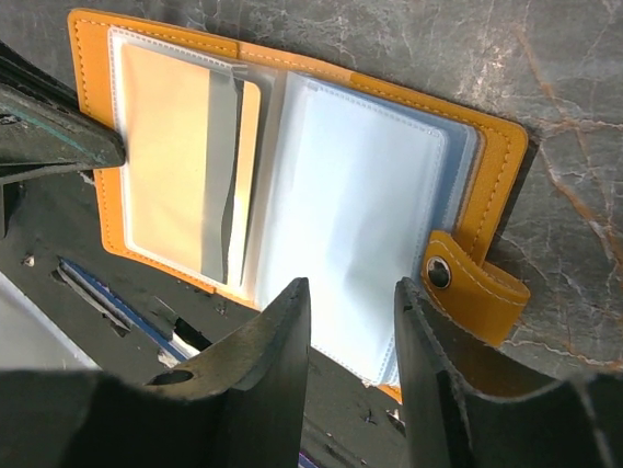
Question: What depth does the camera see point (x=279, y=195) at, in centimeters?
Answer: Maybe 17.2cm.

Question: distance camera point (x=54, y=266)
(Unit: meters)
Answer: I'd estimate 0.307m.

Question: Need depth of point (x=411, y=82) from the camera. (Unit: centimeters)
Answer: It's 14.2cm away.

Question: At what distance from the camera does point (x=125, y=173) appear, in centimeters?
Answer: It's roughly 19.7cm from the lens.

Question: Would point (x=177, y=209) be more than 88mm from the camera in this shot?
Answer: Yep

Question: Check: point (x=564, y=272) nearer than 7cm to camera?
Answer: Nope

